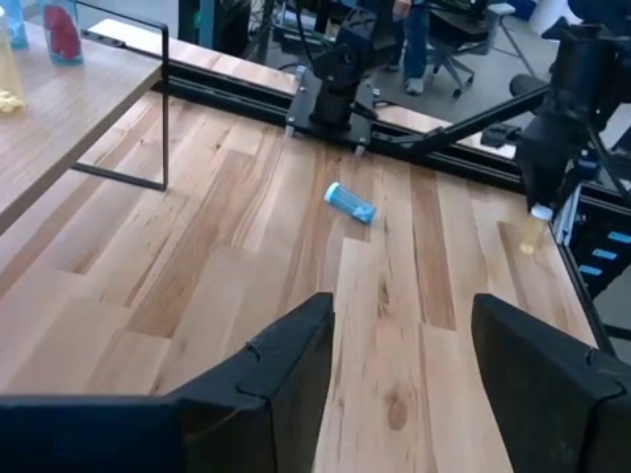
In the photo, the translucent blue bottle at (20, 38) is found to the left of the gripper.
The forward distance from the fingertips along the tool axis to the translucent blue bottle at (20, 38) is 26.1 centimetres.
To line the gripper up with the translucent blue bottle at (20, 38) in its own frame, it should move 28.2 centimetres left and 9.0 centimetres up.
